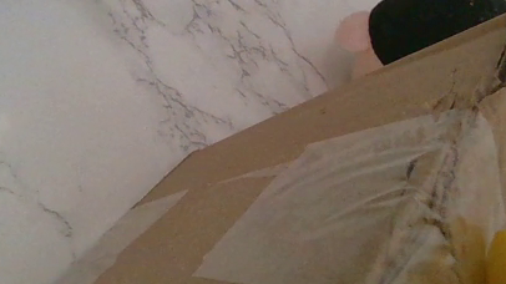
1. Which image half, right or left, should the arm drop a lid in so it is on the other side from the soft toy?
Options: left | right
left
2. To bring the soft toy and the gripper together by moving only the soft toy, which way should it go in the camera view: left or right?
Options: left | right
left
